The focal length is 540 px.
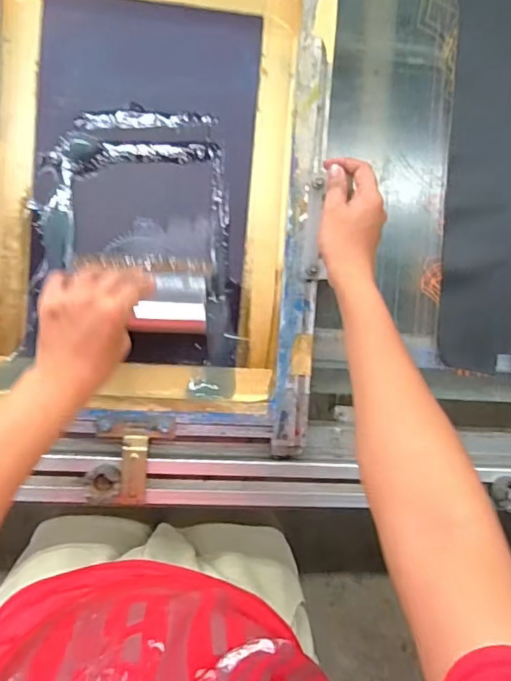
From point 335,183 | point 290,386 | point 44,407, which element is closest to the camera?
point 44,407

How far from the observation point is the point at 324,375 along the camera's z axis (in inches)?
25.60

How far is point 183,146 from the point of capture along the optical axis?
1.947 ft

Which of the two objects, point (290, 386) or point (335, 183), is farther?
point (290, 386)

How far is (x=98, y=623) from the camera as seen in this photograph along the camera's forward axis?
0.36 meters

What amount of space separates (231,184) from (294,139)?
3.33 inches

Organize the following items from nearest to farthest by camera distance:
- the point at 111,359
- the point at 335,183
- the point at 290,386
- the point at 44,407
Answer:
1. the point at 44,407
2. the point at 111,359
3. the point at 335,183
4. the point at 290,386

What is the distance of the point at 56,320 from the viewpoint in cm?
47.3

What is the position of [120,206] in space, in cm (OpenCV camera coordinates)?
(-14.9, -14.8, 58.8)

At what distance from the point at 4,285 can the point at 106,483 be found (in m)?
0.24

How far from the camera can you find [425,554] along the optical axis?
364 millimetres

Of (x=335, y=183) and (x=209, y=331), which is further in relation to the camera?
(x=209, y=331)

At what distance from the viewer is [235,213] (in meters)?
0.60

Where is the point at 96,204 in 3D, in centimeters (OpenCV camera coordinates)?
(-17.4, -15.0, 58.4)

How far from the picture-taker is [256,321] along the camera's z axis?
61.6 cm

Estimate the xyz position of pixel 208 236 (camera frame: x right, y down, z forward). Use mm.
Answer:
(-53, -117, 600)

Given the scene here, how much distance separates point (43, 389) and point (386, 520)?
0.951ft

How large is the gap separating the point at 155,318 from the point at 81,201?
0.18m

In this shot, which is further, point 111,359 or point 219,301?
point 219,301

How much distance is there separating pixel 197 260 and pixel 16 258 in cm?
19.5

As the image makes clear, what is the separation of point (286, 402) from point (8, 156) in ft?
1.31

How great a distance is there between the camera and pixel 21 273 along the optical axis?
1.902ft

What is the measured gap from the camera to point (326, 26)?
582 millimetres
